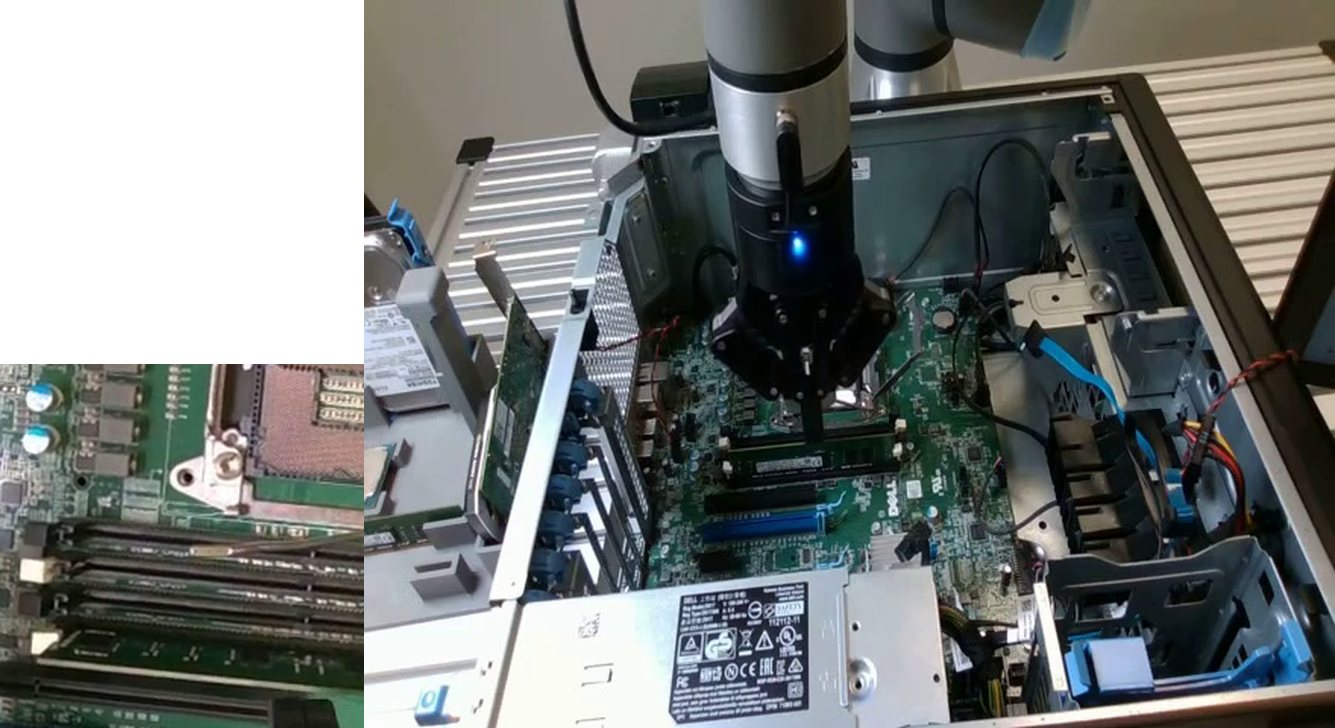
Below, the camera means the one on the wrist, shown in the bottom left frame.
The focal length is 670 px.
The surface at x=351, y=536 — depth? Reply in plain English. 0.199 m, roughly.
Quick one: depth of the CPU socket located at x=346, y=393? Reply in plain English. Approximately 0.193 m.
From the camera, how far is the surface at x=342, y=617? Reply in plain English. Maybe 0.202 m.
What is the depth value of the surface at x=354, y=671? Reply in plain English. Somewhere near 0.191 m.
